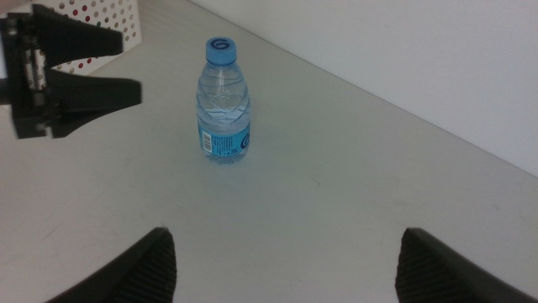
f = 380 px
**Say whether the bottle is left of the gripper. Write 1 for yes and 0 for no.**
1

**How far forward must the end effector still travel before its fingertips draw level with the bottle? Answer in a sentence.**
The forward offset of the bottle from the gripper's fingertips along the gripper's axis is 31.2 centimetres.

